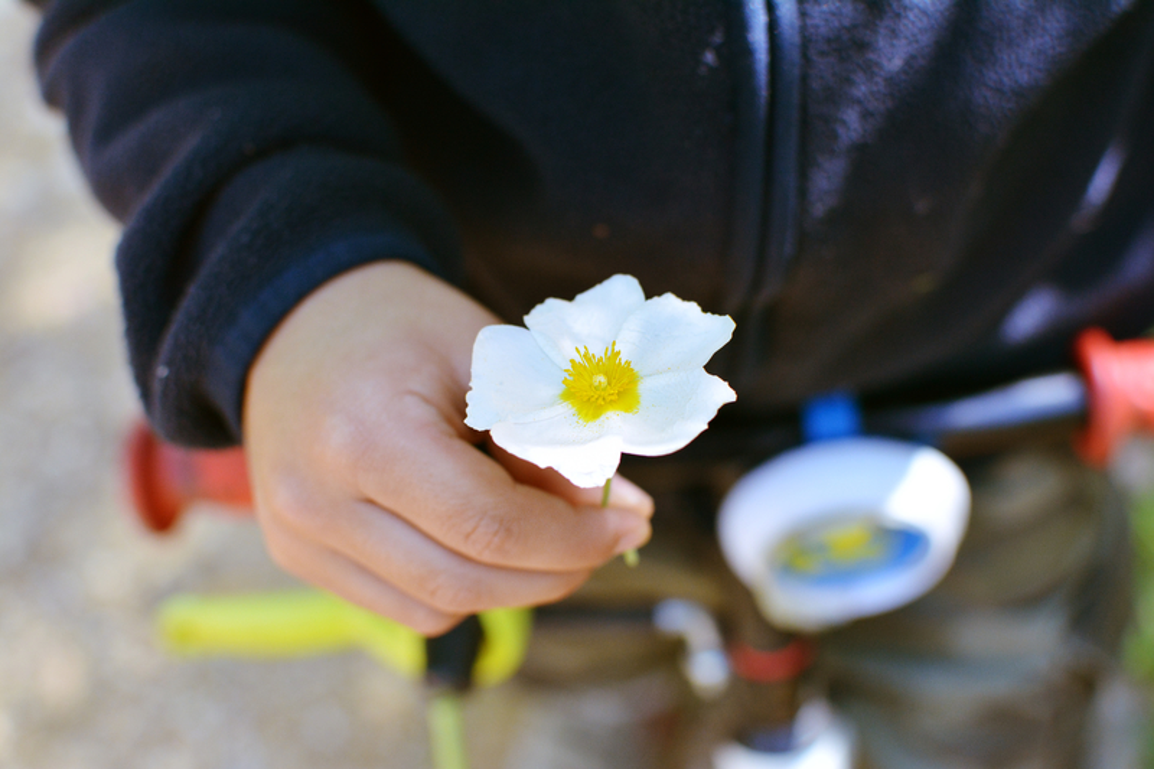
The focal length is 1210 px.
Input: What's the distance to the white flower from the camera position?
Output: The white flower sits about 10.3 in away.
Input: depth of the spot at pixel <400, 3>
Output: I'd estimate 14.0 in.
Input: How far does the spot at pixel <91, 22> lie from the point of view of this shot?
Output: I'd estimate 13.9 in.
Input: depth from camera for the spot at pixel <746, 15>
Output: Somewhere near 12.8 in.
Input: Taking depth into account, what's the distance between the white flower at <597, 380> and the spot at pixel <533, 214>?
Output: About 5.0 in.
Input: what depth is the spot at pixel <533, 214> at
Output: Close to 14.7 in.
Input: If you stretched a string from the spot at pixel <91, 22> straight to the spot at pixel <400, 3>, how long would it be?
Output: Just about 3.5 in.
